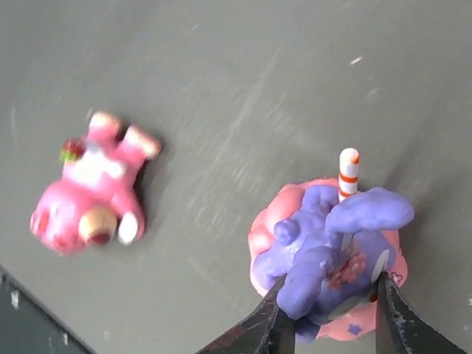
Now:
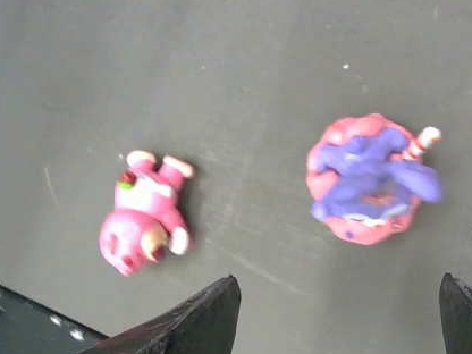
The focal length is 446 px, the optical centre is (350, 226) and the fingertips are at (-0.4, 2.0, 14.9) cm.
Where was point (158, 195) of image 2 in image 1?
[106, 175]
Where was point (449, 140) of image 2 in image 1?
[462, 180]
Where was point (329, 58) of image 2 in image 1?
[338, 45]
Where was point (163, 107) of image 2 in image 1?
[144, 65]
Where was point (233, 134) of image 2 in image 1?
[212, 114]
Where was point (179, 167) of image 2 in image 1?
[141, 143]
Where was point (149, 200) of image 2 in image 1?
[96, 177]
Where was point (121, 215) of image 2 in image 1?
[62, 188]
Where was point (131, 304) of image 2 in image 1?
[70, 284]
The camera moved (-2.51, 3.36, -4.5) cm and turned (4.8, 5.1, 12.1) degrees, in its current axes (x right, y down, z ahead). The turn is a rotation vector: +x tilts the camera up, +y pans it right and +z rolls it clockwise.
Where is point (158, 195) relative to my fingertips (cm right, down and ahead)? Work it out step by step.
In image 1: (106, 175)
Lens distortion: small
Without the rotation = (106, 175) rotated by (-4.8, -5.1, -12.1) degrees = (51, 270)
Disparity in x = 51 − 158 = -107 px
Pixels from centre = 51 − 350 = -299 px
Depth = (focal length × move right − pixels from centre × move ahead) ÷ disparity = (446 × (-2.51) − (-299) × (-4.5)) ÷ (-107) = (-1119.46 − 1345.5) ÷ (-107) = -2464.96 ÷ (-107) = 23.0 cm
Right of the camera = (x − centre x) × depth ÷ focal length = (158 − 350) × 23.0 ÷ 446 = -9.9 cm
Down from the camera = (y − centre y) × depth ÷ focal length = (195 − 226) × 23.0 ÷ 446 = -1.6 cm
From the fingertips = (right, down, depth) − fingertips = (-9.9, -1.6, 23.0) − (-0.4, 2.0, 14.9) = (-9.5, -3.6, 8.1) cm
Would the fingertips close on that exact spot? no
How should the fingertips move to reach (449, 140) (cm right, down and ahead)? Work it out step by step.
In image 1: (462, 180)
Lens distortion: small
Without the rotation = (462, 180) rotated by (-4.8, -5.1, -12.1) degrees = (412, 200)
Disparity in y = 200 − 140 = 60 px
Pixels from centre = 200 − 226 = -26 px
Depth = (focal length × move down − pixels from centre × move ahead) ÷ disparity = (446 × 3.36 − (-26) × (-4.5)) ÷ 60 = (1498.56 − 117) ÷ 60 = 1381.56 ÷ 60 = 23.0 cm
Right of the camera = (x − centre x) × depth ÷ focal length = (449 − 350) × 23.0 ÷ 446 = 5.1 cm
Down from the camera = (y − centre y) × depth ÷ focal length = (140 − 226) × 23.0 ÷ 446 = -4.4 cm
From the fingertips = (right, down, depth) − fingertips = (5.1, -4.4, 23.0) − (-0.4, 2.0, 14.9) = (5.5, -6.4, 8.1) cm
Would the fingertips close on that exact spot? no
